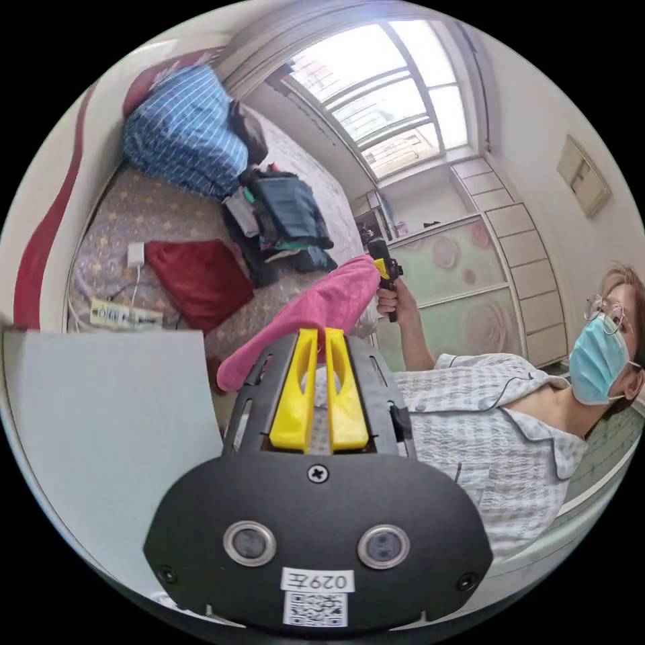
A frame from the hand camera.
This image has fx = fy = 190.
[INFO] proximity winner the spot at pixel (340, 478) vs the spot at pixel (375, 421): the spot at pixel (340, 478)
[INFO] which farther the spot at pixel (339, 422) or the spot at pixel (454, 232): the spot at pixel (454, 232)
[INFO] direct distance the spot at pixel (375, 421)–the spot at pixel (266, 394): 5 cm
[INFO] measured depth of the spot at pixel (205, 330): 51 cm
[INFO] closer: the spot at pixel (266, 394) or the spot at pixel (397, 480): the spot at pixel (397, 480)
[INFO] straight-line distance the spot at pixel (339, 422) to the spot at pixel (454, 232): 279 cm
